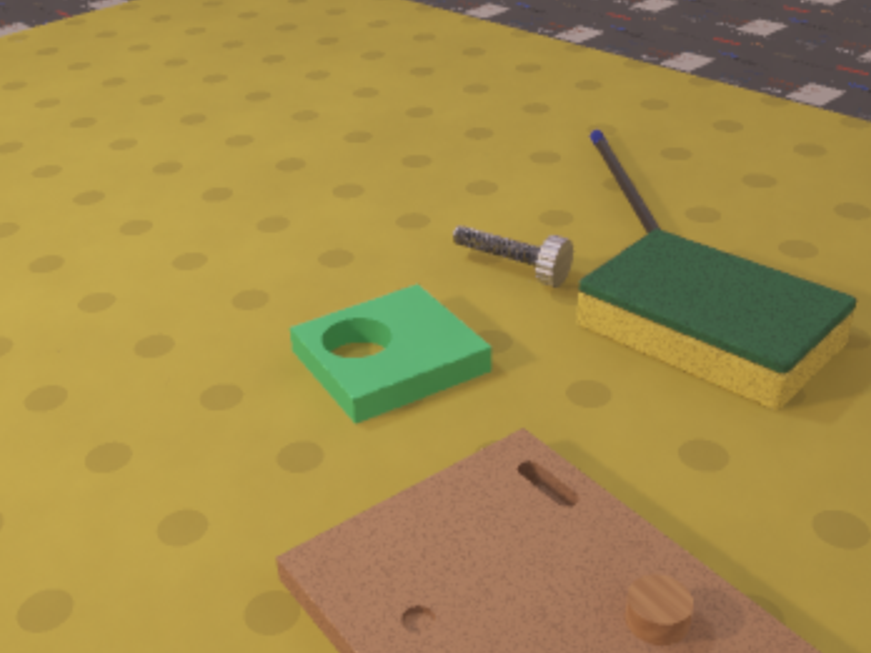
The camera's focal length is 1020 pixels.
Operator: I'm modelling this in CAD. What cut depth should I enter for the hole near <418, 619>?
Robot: 3 mm.
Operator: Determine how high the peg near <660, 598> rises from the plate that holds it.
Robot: 9 mm.
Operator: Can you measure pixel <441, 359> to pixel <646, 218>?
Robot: 166 mm.
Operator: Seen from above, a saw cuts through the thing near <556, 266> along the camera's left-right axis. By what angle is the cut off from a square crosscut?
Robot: 57°.
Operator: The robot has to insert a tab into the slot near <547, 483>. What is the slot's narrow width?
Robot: 9 mm.
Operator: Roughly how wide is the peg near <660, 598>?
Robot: 19 mm.
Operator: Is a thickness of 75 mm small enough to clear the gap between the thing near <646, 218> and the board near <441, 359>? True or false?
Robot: True.
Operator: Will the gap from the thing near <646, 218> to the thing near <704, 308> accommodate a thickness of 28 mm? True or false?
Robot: False.
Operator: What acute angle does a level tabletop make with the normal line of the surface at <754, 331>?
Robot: 90°.
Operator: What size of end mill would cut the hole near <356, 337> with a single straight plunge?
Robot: 31 mm.
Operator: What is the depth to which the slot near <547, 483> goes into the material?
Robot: 9 mm.
